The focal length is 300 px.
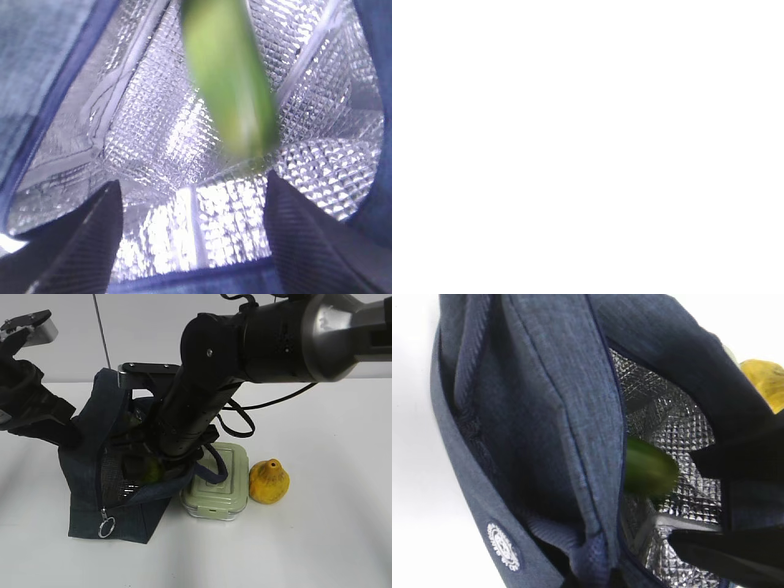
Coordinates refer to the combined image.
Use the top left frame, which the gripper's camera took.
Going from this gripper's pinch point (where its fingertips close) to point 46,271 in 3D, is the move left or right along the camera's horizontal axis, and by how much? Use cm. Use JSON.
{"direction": "left", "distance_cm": 3.1}

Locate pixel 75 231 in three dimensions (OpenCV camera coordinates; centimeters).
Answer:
(-3.2, 2.6, 8.1)

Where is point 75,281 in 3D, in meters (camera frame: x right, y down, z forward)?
(-0.030, 0.036, 0.075)

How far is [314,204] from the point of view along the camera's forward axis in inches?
3.77

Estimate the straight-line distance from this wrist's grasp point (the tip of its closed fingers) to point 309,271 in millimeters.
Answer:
51

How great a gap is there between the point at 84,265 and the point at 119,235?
32 millimetres

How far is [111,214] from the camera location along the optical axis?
4.08 inches

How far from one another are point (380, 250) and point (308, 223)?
1.8 cm

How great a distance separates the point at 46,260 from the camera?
68 mm

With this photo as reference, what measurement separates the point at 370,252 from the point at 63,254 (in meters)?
0.072

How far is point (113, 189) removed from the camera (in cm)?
10.8

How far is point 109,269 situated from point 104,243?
1.2cm

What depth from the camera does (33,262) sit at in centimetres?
6.7

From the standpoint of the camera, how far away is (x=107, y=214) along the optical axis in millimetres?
100

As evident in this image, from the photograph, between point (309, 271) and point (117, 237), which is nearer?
point (309, 271)

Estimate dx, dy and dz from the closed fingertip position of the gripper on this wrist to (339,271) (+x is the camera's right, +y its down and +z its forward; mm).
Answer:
(32, 4, -55)

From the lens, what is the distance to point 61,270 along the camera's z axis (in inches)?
2.65

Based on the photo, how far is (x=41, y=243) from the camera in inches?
2.97

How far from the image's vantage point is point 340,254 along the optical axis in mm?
70

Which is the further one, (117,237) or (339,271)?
(117,237)

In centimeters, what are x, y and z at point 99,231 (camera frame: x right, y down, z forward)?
(-3.0, 2.9, 9.3)

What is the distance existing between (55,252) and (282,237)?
0.071 metres
